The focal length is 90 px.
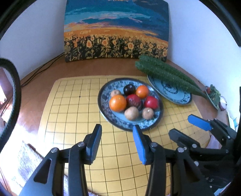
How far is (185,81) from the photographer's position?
0.734 feet

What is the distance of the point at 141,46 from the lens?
0.340 m

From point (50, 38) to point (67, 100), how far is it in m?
0.327

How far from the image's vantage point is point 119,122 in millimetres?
166

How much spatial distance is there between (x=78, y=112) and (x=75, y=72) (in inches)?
6.18

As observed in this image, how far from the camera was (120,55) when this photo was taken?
345 millimetres

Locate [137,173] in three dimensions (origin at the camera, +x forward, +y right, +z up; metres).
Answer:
(0.117, 0.036, -0.117)

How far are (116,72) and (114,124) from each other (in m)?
0.186

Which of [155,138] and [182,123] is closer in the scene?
[155,138]

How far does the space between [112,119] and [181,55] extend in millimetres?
532

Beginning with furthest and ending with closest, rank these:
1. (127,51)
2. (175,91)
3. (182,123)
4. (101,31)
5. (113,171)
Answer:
(127,51)
(101,31)
(175,91)
(182,123)
(113,171)

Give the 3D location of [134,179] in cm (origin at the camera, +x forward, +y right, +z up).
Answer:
(11.0, 3.0, -12.5)

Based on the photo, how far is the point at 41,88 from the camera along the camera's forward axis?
0.211 meters

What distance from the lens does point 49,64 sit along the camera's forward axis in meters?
0.294

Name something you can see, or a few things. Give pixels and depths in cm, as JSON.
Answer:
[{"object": "blue patterned plate", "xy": [105, 108], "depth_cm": 18.0}, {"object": "dark plum", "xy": [129, 89], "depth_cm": 19.3}, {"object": "yellow grid mat", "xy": [72, 114], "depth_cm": 17.1}, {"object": "brown table", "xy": [37, 106], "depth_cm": 17.2}, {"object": "sunflower painting", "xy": [116, 30], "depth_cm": 28.1}]

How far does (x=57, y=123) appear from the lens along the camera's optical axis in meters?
0.154

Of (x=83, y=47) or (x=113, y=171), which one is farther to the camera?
(x=83, y=47)

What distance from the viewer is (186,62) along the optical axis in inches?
14.96
